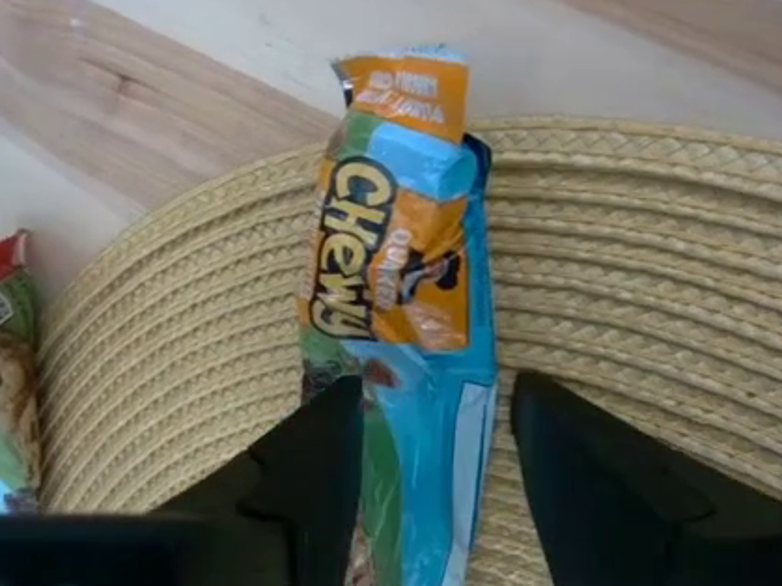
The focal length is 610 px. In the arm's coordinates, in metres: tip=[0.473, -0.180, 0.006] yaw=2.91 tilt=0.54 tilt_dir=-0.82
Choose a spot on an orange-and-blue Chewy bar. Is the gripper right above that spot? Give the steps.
Orange-and-blue Chewy bar: at (394, 275)
Going straight down, the gripper lands at: (445, 404)
Gap right in the image ≈ -0.003 m
Gap up in the image ≈ 0.024 m
Image right, in the arm's axes = (cos(yaw), sin(yaw)) = (cos(2.91), sin(2.91)) = (-0.973, 0.230)
Image up, in the arm's axes = (-sin(yaw), cos(yaw)) = (-0.230, -0.973)
Move = gap right * image right + gap up * image up = -0.003 * (-0.973, 0.230) + 0.024 * (-0.230, -0.973) = (-0.003, -0.024) m
New position = tip + move = (0.473, -0.180) + (-0.003, -0.024) = (0.470, -0.204) m
Distance to move = sqrt((-0.003)^2 + (-0.024)^2) = 0.024 m
Lined up (within 0.02 m)? 0.024 >= 0.02, so no
